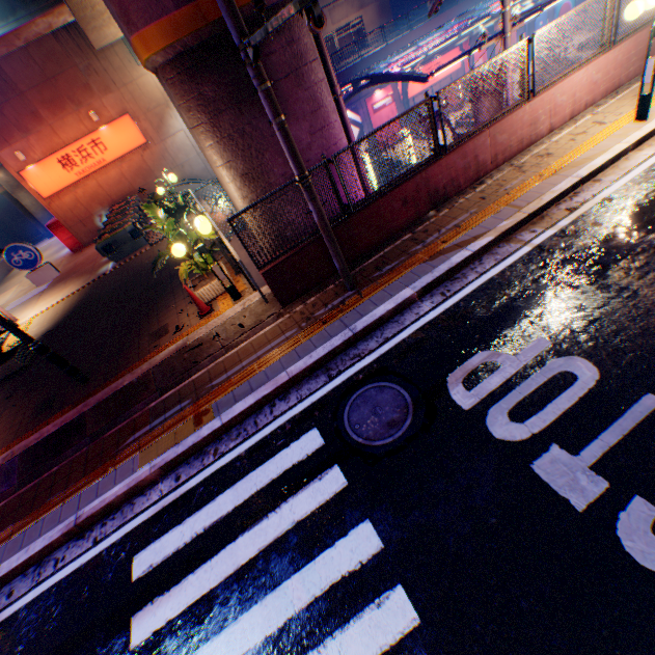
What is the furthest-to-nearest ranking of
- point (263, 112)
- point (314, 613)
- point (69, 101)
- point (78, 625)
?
point (69, 101) → point (263, 112) → point (78, 625) → point (314, 613)

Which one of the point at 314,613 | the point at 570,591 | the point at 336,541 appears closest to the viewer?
the point at 570,591

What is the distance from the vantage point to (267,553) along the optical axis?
4.07m

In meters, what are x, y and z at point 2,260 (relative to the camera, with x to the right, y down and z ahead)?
(-25.69, -5.31, 26.26)

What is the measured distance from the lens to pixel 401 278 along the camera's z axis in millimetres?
6570

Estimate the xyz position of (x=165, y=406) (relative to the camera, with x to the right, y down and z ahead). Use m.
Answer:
(-3.23, 1.58, 6.61)

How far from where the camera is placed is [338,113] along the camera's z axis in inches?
316

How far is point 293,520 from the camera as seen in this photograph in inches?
167

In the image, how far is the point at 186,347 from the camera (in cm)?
747

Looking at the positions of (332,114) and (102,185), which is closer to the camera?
(332,114)

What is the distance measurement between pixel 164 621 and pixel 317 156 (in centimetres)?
861

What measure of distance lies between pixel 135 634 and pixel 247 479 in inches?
81.8

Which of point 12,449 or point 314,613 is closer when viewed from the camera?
point 314,613

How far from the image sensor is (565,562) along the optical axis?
9.90 feet

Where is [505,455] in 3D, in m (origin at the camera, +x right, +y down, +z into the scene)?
(2.05, 1.48, 3.83)

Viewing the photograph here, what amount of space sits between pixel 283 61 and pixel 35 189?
19749mm

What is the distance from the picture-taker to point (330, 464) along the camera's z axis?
459cm

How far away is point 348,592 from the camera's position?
137 inches

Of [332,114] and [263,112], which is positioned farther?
[332,114]

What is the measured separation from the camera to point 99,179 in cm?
1978

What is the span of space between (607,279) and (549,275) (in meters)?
0.74

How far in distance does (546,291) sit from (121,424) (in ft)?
26.9

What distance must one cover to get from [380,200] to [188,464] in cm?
632
